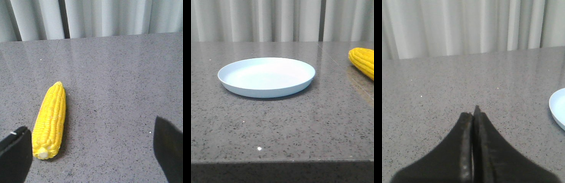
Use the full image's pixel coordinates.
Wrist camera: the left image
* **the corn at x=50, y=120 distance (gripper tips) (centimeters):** 19.9
